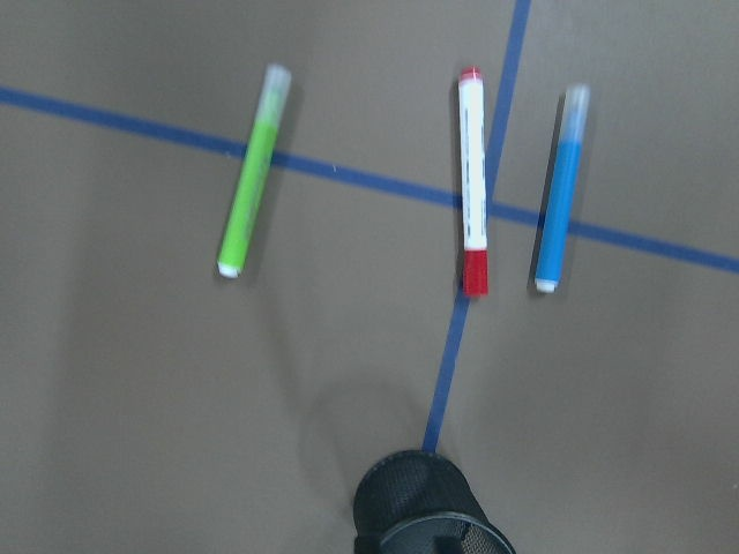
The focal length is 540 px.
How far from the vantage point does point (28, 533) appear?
0.357 m

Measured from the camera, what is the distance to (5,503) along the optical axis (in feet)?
1.164

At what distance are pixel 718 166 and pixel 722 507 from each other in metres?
0.245

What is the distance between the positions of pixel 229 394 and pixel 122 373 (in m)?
0.071

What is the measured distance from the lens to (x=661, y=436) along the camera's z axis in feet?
1.249

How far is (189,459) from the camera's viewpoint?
0.361 metres

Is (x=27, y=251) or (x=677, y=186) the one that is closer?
(x=27, y=251)

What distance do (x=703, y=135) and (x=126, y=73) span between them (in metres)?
0.391

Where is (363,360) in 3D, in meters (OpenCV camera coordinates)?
(-0.004, 0.056, 0.364)

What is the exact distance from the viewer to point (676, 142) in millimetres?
370

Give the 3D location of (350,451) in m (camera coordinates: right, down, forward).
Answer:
(-0.013, 0.118, 0.367)

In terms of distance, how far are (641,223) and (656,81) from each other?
98 millimetres

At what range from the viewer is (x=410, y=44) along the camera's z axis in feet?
1.165

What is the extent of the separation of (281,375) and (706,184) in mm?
323

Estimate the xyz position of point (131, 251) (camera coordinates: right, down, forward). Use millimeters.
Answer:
(-156, -18, 351)

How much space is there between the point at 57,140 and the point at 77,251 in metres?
0.072

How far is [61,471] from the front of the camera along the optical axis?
0.356m

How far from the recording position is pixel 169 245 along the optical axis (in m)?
0.353

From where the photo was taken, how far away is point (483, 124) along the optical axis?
1.150 ft
